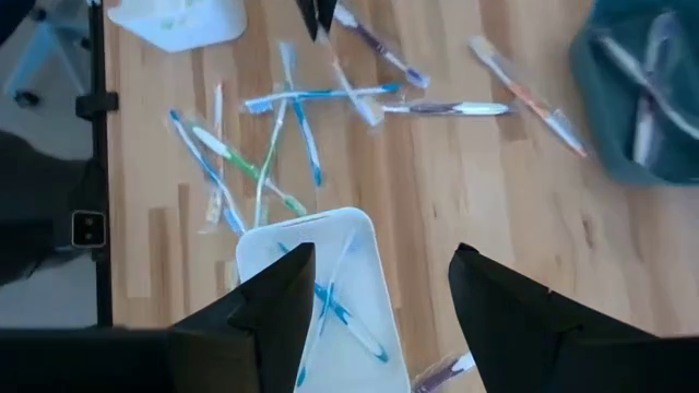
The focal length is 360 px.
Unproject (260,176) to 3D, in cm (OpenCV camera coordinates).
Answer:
(-10.7, -2.7, 42.7)

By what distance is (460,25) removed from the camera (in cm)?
42.3

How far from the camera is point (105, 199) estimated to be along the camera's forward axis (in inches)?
18.09

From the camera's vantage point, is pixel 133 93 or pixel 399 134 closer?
pixel 399 134

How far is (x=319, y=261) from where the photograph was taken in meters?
0.411

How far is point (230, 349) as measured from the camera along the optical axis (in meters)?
0.049

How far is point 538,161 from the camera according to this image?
0.398 metres

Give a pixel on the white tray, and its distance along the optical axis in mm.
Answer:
[360,234], 411 mm

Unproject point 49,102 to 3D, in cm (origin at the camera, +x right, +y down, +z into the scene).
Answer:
(-121.8, -39.2, 142.8)

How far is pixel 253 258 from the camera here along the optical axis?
0.371m

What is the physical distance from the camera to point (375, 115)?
425mm

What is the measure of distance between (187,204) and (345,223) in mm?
204

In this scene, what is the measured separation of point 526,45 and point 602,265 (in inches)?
10.33

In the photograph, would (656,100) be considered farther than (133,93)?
No

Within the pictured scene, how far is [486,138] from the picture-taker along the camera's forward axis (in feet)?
1.338

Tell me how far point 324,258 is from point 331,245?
0.017 meters

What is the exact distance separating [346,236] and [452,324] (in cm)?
15.4

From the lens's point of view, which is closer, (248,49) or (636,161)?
(636,161)
